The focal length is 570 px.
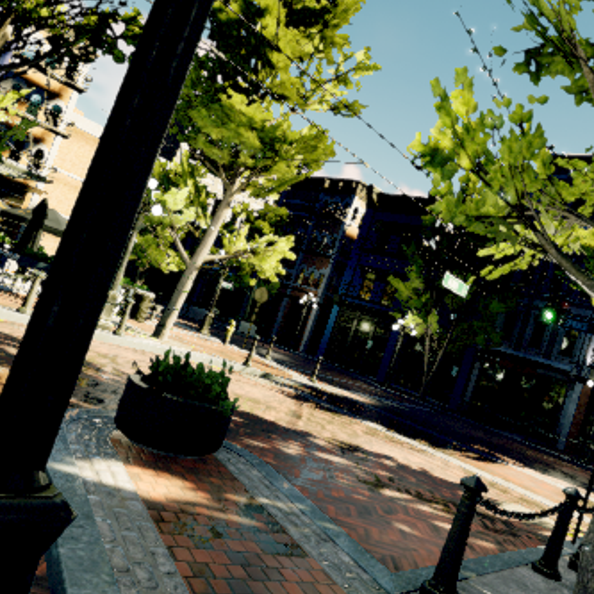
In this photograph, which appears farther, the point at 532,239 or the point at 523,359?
the point at 523,359

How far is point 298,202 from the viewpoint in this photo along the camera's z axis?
1645 inches

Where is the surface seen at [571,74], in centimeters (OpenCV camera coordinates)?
(170, -137, 334)

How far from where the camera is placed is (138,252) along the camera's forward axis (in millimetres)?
30792

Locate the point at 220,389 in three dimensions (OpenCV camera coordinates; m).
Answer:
(-0.67, 0.86, 5.38)

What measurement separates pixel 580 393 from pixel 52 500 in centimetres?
2664

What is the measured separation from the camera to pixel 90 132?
3566 cm

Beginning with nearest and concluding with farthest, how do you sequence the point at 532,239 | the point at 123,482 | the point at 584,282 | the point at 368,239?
the point at 584,282
the point at 123,482
the point at 532,239
the point at 368,239

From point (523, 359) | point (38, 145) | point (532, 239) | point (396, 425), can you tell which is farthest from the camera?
point (38, 145)

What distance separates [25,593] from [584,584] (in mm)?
3045

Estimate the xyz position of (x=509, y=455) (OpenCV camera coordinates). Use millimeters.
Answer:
(6230, 4652, 15826)

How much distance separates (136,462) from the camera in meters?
4.93

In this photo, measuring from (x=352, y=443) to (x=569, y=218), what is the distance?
20.5ft

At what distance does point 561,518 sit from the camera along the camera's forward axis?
16.5 ft

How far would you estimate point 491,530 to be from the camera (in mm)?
6651

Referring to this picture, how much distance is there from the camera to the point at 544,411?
83.0 ft

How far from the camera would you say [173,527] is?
3846 mm

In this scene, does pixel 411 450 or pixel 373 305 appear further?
pixel 373 305

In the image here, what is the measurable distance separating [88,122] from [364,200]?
1726 cm

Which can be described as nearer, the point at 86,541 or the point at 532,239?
the point at 86,541

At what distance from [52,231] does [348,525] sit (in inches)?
637

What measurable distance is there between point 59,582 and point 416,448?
9.55 meters

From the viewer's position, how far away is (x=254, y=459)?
6059mm
